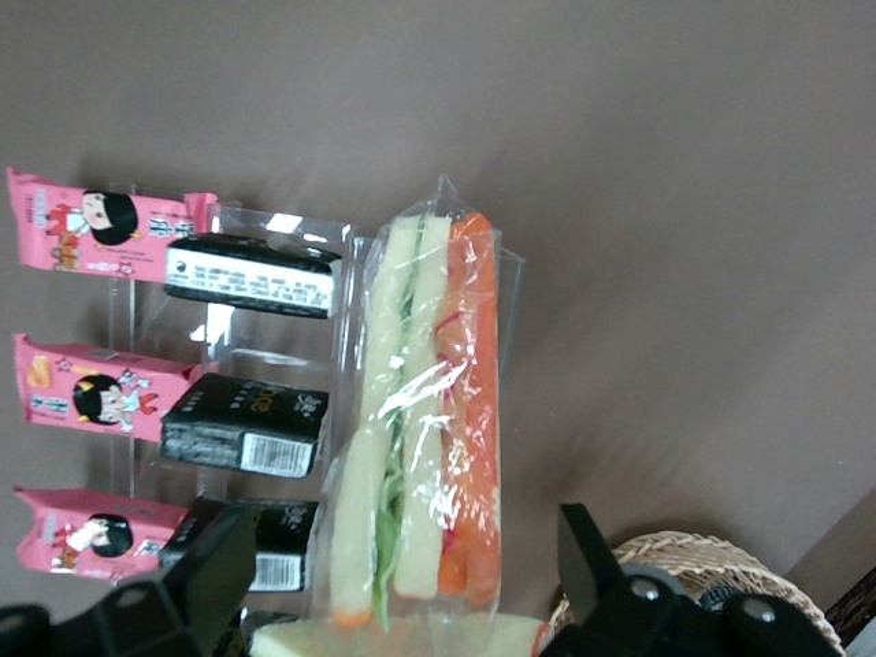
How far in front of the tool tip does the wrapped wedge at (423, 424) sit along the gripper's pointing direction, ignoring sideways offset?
0.7in
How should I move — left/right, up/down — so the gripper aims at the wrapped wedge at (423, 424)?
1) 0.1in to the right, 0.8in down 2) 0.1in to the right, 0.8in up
2
